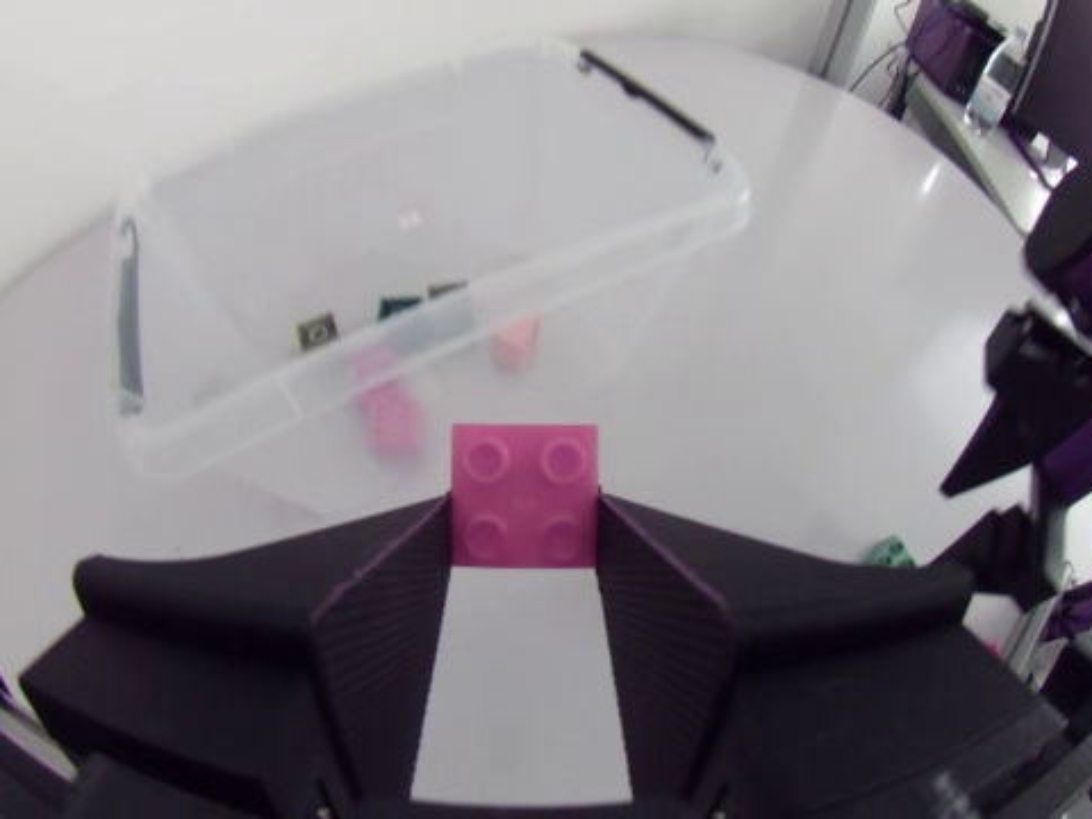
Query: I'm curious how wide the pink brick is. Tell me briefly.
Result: The true width of the pink brick is 1.2 in.
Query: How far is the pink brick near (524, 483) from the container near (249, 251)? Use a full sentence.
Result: The distance from the pink brick to the container is 10.5 in.
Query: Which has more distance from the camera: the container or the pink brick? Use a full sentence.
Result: Out of the pink brick and the container, the one further from the camera is the container.
